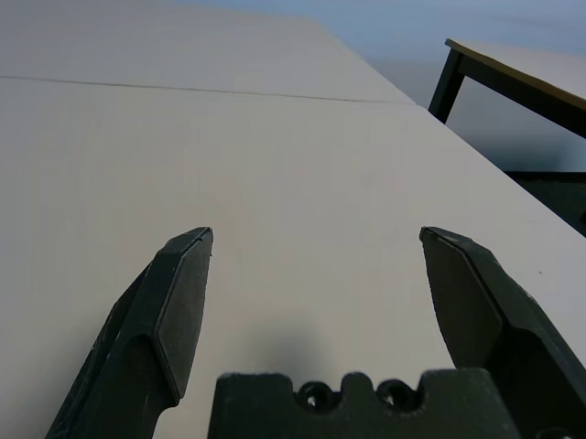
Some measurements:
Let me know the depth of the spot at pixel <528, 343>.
Roughly 0.074 m.
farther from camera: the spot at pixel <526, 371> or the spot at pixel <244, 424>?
The spot at pixel <526, 371>.
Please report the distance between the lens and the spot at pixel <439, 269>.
Roughly 0.109 m.
